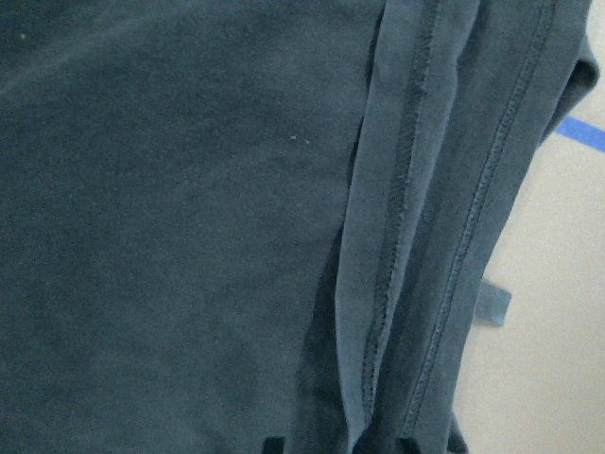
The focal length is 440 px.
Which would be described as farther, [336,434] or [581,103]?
[581,103]

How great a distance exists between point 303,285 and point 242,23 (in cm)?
10.5

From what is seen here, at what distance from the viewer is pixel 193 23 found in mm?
164

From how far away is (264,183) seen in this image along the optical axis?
17.5 cm

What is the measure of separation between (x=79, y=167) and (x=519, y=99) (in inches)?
7.05

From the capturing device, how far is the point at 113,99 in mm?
159

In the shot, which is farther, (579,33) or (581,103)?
(581,103)

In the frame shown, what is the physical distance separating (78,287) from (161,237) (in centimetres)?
3.4

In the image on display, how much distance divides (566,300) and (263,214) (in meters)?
0.152

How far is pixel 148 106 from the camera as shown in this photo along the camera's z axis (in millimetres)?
163

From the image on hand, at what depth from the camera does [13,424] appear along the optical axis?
0.517 feet

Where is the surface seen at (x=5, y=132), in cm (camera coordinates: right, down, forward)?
(-10.2, -3.2, 14.8)

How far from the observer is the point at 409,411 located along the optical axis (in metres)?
0.182

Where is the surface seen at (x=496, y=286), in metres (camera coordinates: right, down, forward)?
(0.090, 0.028, 0.203)

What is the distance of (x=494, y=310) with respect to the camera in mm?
199

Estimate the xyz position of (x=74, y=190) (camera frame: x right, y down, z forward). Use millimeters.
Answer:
(-83, -13, 158)

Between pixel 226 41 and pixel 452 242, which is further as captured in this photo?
pixel 452 242

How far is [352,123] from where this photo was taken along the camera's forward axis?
7.17 inches

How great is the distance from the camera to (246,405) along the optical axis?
0.177 meters

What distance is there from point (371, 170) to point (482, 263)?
65 millimetres

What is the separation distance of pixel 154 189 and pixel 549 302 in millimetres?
185
